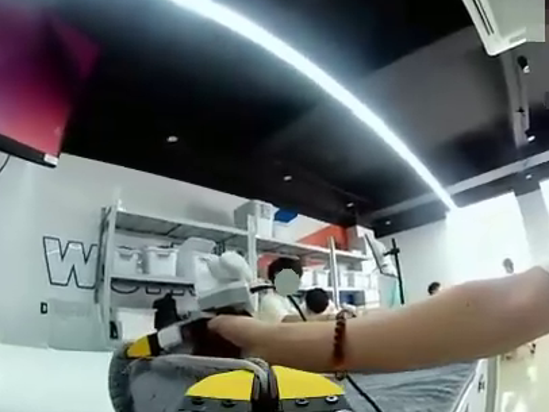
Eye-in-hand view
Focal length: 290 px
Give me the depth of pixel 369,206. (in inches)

The depth is 205.8 in.

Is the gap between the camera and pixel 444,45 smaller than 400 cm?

Yes.

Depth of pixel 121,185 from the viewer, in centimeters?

It's 286.8 cm away.

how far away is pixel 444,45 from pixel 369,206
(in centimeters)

Straight line: 352.0 cm.

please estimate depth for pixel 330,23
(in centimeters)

I'd say 207.7 cm.

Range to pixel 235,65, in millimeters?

About 2396 mm from the camera.

